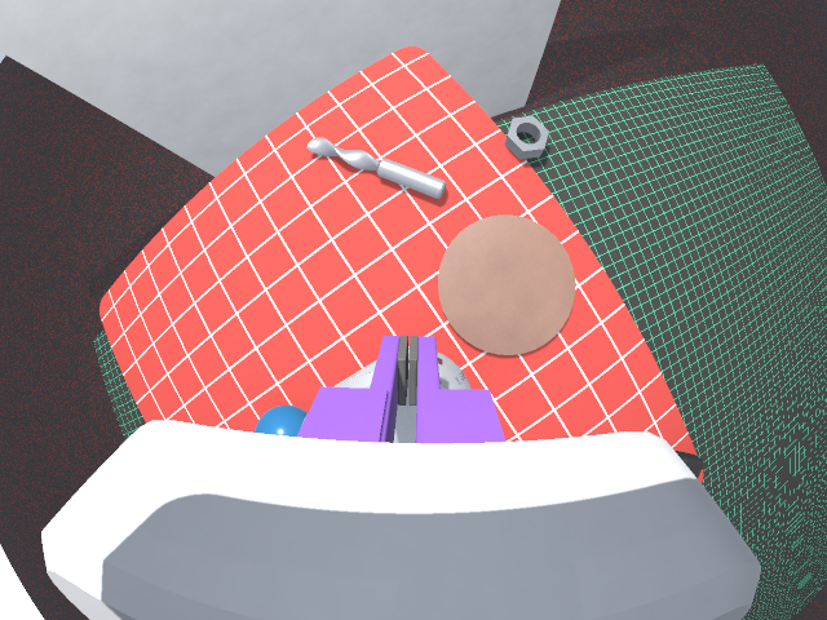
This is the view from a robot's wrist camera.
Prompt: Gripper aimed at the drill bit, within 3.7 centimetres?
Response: no

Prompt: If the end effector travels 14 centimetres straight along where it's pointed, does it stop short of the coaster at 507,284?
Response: no

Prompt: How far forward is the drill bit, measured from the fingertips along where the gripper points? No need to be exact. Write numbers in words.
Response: thirteen centimetres

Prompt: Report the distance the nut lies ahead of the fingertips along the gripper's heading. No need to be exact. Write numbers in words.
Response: fourteen centimetres

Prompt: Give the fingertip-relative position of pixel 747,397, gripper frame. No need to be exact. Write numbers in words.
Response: right twenty-eight centimetres; down eight centimetres; forward seven centimetres

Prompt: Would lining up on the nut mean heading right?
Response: yes

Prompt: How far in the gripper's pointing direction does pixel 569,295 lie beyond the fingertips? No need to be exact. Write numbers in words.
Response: ten centimetres

